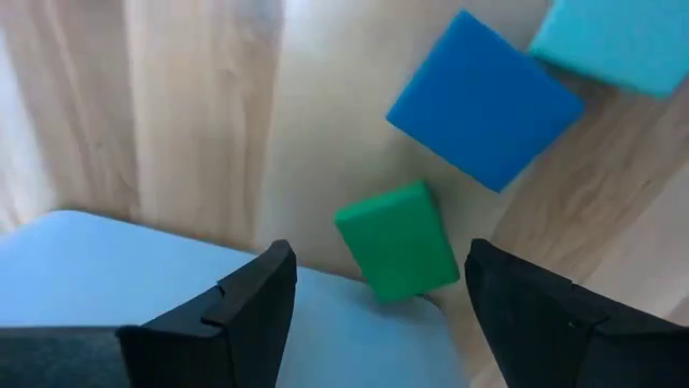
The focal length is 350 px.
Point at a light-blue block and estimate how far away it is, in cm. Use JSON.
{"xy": [616, 39], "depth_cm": 8.0}
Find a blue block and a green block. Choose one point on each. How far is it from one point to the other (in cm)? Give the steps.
Blue block: pixel (481, 107), depth ≈ 8.8 cm
Green block: pixel (389, 225), depth ≈ 11.0 cm
Difference in the image plane ≈ 3.8 cm
Depth difference = 11.0 - 8.8 = 2.2 cm
Total distance = √(difference in the image plane² + depth difference²) = √(3.8² + 2.2²) = 4.4 cm
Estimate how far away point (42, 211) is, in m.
0.137
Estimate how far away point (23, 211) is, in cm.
13.7
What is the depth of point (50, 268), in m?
0.106
